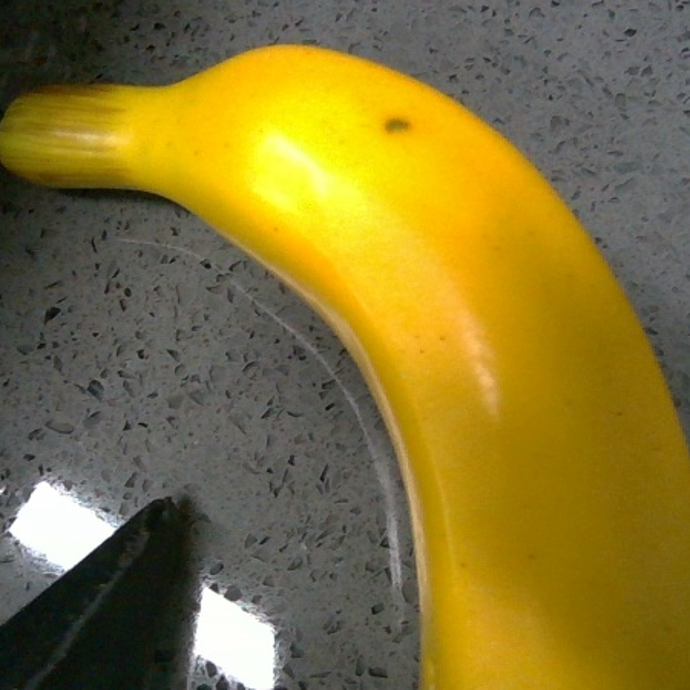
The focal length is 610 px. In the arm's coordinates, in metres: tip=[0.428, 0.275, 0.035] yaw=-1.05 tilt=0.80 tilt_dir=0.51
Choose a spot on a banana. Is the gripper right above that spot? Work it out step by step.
Banana: pixel (483, 318)
Where the gripper would land: (402, 512)
Offset right in the picture: about 0.007 m
Offset up in the picture: about 0.022 m
Picture right, in the arm's axes = (cos(yaw), sin(yaw)) = (cos(-1.05), sin(-1.05)) = (0.498, -0.867)
Picture up, in the arm's axes = (-sin(yaw), cos(yaw)) = (0.867, 0.498)
Move = offset right * picture right + offset up * picture up = 0.007 * (0.498, -0.867) + 0.022 * (0.867, 0.498) = (0.023, 0.005) m
Target = tip + move = (0.428, 0.275) + (0.023, 0.005) = (0.451, 0.280) m
Distance to move = sqrt(0.023^2 + 0.005^2) = 0.024 m
Lined up (within 0.02 m)? 0.024 >= 0.02, so no
